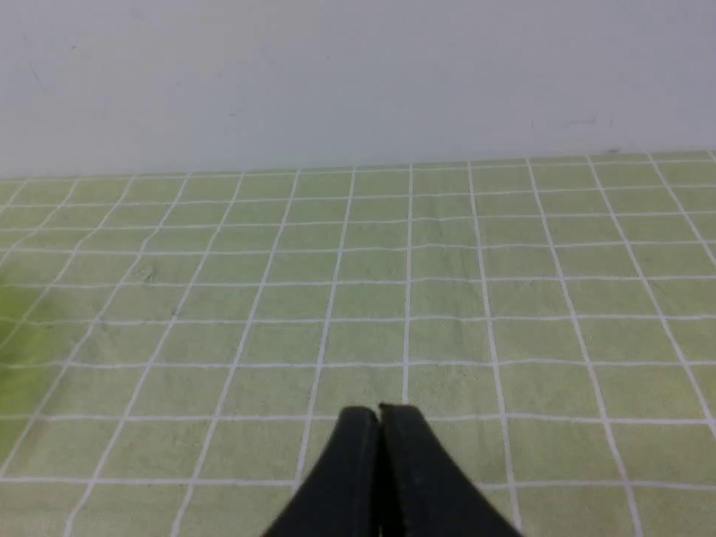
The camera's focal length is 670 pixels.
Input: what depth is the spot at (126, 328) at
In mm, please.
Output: 398
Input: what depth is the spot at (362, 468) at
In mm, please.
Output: 90
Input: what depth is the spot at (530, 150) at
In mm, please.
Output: 553
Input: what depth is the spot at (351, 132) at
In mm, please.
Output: 551
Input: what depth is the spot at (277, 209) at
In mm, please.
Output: 507
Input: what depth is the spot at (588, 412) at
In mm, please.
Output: 326
